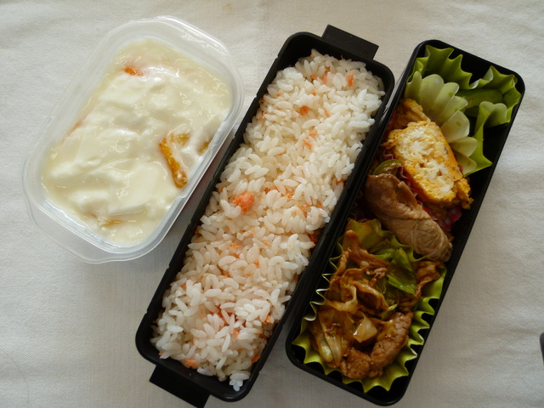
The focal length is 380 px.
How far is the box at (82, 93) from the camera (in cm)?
23.6
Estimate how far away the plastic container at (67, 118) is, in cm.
23.6
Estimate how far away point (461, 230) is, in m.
0.206
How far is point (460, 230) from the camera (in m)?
0.206
